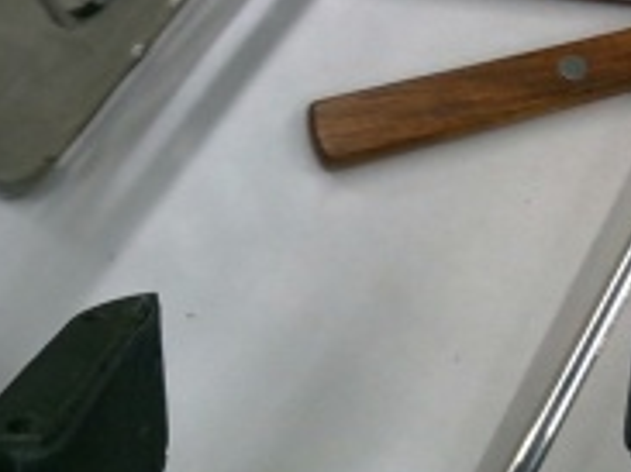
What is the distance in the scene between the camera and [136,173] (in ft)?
0.59

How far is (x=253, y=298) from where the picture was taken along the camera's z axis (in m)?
0.17

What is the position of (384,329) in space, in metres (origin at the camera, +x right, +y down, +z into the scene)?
(0.016, 0.021, 0.170)

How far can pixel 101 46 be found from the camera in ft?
0.54

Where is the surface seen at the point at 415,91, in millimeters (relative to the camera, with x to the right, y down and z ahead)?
(23, -33, 173)

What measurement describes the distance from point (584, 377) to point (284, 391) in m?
0.07

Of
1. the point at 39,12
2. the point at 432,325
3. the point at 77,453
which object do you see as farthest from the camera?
the point at 432,325

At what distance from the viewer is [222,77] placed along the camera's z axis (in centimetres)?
18.5

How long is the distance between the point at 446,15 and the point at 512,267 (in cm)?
6.5

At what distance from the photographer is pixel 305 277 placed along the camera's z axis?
0.17 m

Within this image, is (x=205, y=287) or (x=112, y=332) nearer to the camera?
(x=112, y=332)

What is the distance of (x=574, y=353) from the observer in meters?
0.17

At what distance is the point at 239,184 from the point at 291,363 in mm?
44

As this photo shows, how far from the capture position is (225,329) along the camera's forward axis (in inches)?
6.69

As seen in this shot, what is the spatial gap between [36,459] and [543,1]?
0.551 feet

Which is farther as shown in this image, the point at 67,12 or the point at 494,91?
the point at 494,91

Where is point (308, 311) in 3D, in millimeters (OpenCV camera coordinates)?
(-1, 18, 171)

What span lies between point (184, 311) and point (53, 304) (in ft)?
0.10

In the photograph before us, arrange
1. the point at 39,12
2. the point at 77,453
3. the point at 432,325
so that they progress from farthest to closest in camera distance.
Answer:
the point at 432,325
the point at 39,12
the point at 77,453

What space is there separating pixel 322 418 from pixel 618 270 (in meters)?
0.08

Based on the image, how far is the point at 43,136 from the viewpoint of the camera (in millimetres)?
165

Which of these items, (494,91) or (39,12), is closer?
(39,12)

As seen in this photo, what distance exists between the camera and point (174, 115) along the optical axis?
0.18 metres
